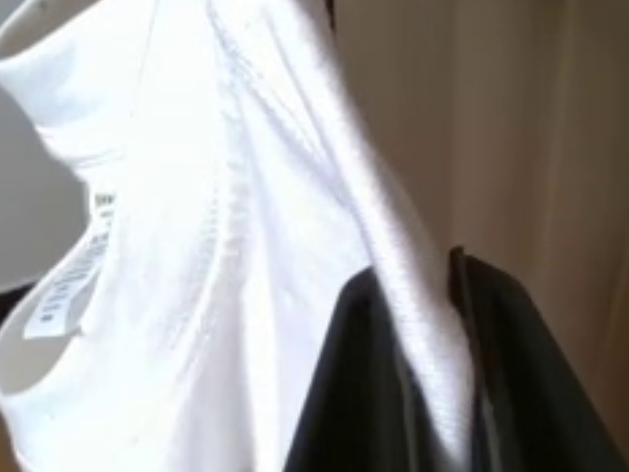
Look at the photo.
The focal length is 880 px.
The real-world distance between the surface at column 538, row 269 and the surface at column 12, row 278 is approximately 116cm.
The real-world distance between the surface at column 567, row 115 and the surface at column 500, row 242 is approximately 26cm.
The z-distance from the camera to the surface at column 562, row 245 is 109cm.
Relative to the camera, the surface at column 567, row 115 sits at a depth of 98cm.
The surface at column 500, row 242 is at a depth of 120cm.
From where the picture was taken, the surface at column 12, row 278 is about 185cm away.
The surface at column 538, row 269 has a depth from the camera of 115cm.
